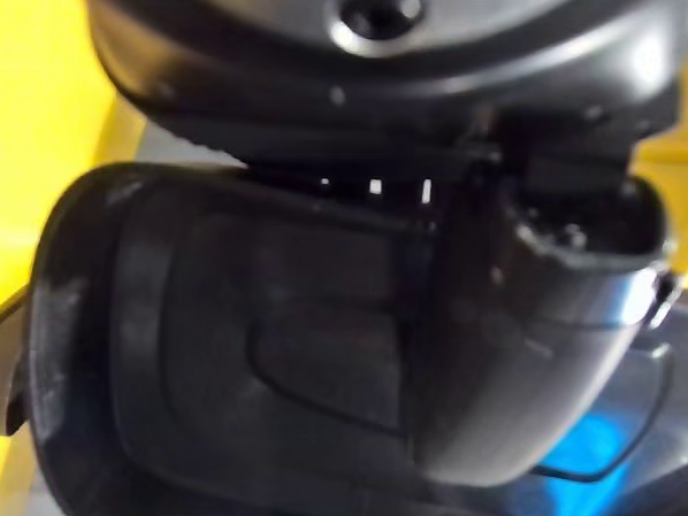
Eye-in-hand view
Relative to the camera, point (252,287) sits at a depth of 11.5 centimeters.
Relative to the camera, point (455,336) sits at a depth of 6.4 centimeters.
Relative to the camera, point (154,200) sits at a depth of 11.4 centimeters.
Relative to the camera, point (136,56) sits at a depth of 5.0 centimeters.
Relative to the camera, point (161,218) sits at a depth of 11.6 centimeters.
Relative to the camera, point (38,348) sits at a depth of 11.1 centimeters.
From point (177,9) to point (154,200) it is 8.1 centimeters.
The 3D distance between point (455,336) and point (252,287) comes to 7.2 centimeters.
